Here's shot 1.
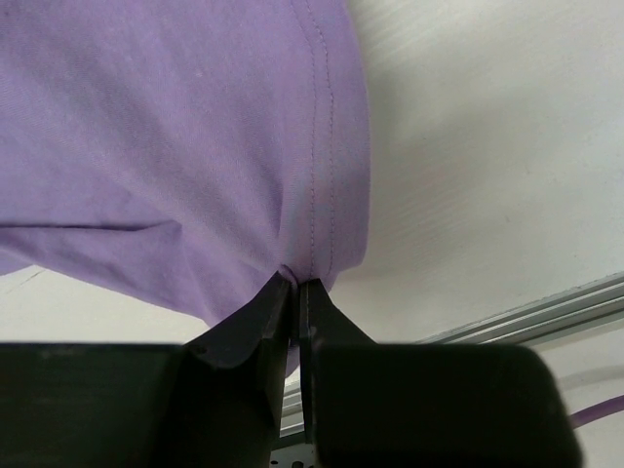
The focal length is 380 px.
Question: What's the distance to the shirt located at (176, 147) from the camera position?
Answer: 17.4 cm

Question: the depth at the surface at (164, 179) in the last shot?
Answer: 18.0 cm

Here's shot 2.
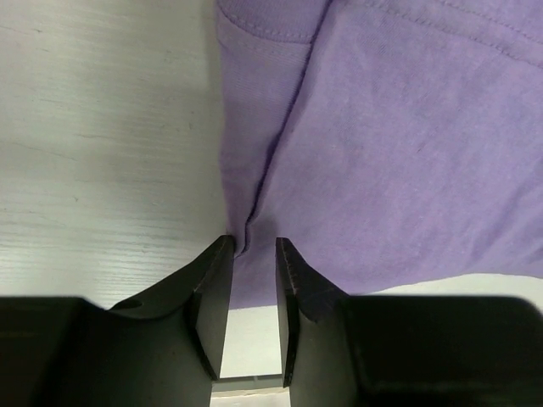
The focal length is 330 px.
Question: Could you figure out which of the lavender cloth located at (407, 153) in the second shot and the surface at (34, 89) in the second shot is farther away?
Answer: the lavender cloth located at (407, 153) in the second shot

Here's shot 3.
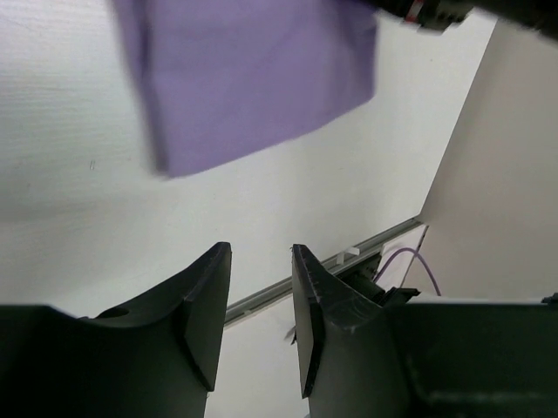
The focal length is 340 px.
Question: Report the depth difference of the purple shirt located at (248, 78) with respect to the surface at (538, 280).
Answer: -35.7 cm

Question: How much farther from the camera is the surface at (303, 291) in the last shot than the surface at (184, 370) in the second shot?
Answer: 3.4 cm

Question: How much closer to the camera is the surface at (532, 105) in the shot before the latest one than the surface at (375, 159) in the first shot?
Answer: 4.9 cm

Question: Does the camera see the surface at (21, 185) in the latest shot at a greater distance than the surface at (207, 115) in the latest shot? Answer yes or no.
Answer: no

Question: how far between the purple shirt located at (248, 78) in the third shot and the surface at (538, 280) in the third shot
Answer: 67.7 cm

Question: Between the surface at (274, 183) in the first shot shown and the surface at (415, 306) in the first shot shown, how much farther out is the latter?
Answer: 5.0 cm

